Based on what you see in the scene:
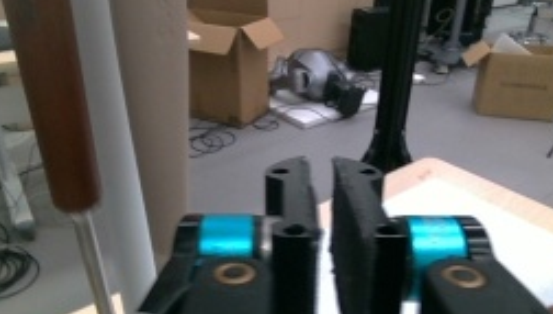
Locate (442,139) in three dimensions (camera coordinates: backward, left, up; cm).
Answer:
(-250.2, -86.8, 9.0)

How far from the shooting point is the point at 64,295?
142.9 cm

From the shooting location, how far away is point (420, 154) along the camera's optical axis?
92.32 inches

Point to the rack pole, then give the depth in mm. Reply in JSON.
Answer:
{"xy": [97, 77], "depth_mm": 178}

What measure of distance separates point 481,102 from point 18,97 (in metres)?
2.379

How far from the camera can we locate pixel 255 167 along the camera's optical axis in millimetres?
2169

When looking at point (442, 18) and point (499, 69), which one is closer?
point (499, 69)

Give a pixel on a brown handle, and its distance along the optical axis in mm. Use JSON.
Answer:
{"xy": [44, 66], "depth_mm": 137}

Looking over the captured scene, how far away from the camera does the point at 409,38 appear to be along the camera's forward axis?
5.005 ft

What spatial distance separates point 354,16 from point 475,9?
129.4cm

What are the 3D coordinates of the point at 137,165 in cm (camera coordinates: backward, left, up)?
(-20.7, 6.1, -0.4)

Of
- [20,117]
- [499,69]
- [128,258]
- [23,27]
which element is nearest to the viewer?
[23,27]

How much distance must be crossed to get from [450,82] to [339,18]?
3.047 ft

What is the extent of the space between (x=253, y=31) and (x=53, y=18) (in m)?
2.293

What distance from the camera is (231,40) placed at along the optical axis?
7.480ft

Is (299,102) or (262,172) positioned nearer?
(262,172)

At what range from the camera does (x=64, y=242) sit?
1657 mm

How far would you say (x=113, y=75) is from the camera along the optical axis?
181 mm

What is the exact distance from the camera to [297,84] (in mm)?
2773
